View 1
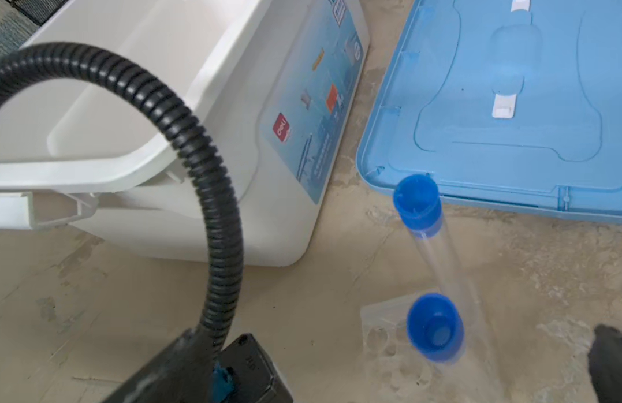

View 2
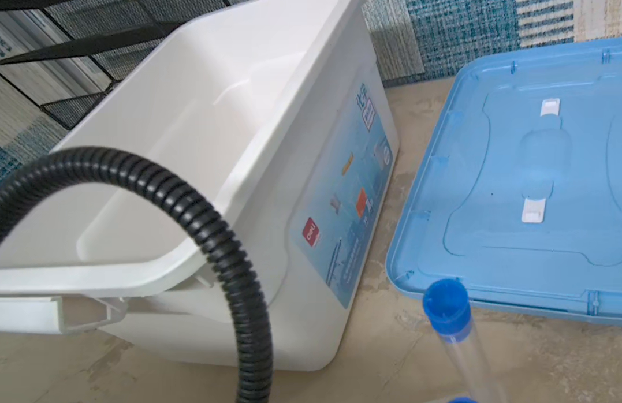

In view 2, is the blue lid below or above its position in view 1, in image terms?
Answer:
Below.
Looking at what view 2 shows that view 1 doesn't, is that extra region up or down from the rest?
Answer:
Up.
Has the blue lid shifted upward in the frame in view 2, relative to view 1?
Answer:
No.
